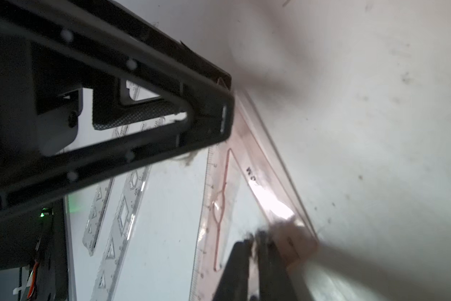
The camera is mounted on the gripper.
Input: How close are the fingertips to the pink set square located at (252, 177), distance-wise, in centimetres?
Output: 3.0 centimetres.
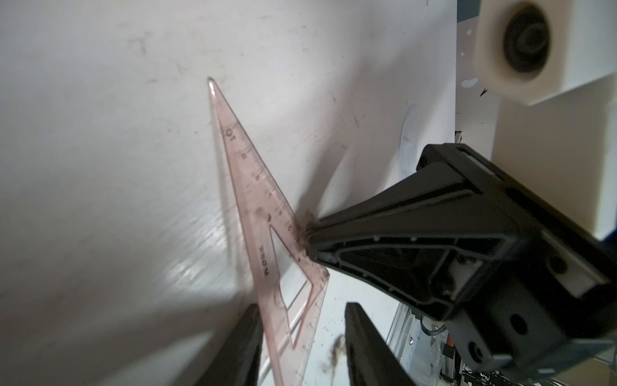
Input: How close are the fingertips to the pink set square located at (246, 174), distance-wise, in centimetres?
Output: 6.1 centimetres.
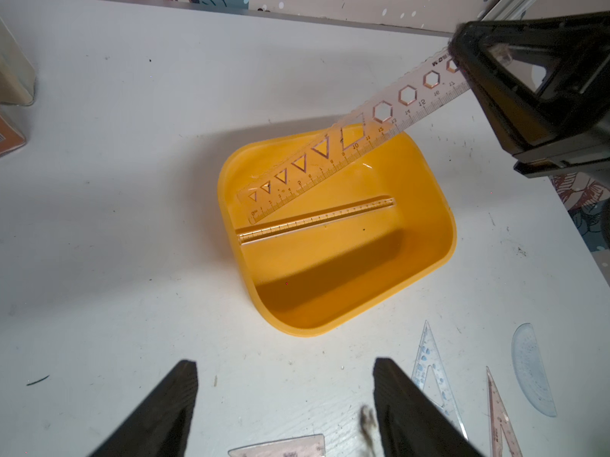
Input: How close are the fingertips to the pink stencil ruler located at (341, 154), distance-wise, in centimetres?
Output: 14.8 centimetres.
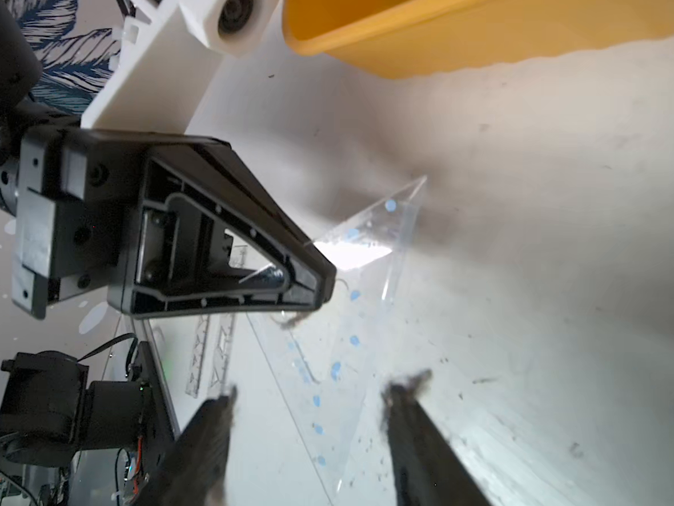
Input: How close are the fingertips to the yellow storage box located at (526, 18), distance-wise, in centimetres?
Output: 13.2 centimetres.
